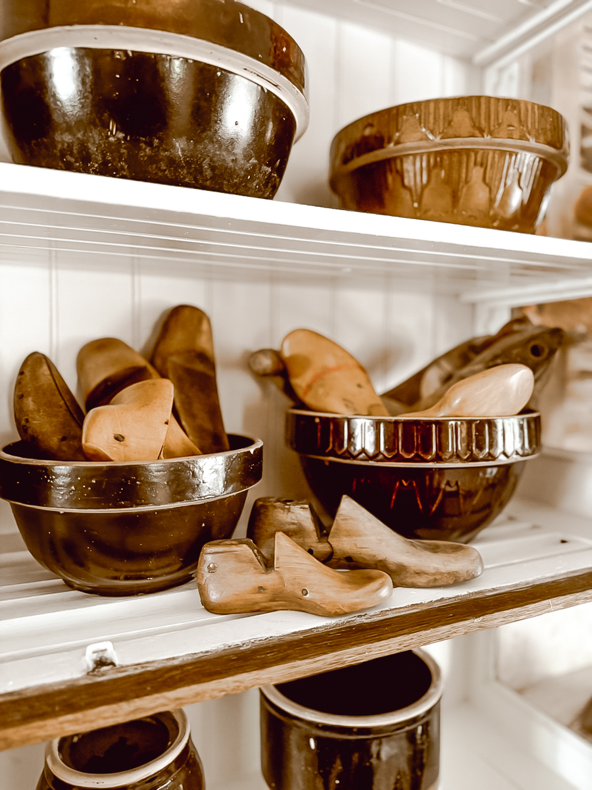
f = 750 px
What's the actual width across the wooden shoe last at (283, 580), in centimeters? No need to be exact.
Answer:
6
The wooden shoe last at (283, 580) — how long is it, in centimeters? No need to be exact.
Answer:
16
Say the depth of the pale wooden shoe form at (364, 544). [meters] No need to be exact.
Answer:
0.66
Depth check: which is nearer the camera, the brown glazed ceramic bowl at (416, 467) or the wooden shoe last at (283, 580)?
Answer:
wooden shoe last
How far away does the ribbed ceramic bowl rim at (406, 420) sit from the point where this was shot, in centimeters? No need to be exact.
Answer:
69
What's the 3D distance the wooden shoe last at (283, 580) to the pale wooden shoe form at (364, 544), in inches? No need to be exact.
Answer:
4
